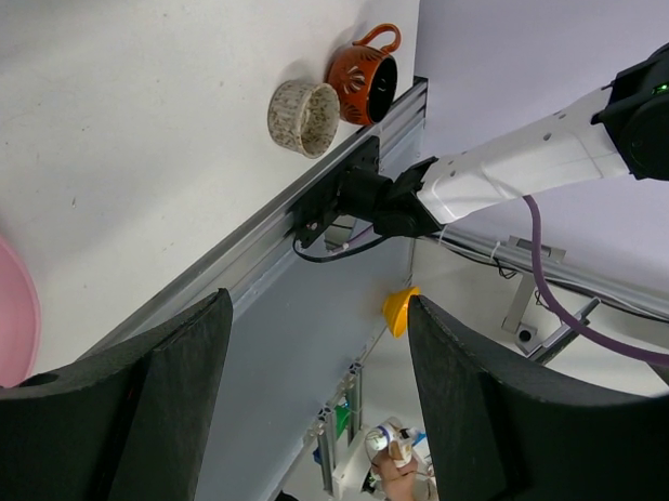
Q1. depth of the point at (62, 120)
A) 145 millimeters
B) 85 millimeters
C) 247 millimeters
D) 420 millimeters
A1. C

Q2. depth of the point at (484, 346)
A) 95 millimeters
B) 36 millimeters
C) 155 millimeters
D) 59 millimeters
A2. A

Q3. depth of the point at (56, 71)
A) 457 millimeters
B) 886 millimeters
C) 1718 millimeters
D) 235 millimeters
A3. D

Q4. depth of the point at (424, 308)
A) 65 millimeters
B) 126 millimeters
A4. B

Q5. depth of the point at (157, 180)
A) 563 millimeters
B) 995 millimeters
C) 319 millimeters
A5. C

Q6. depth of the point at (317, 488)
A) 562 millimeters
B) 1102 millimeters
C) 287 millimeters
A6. B

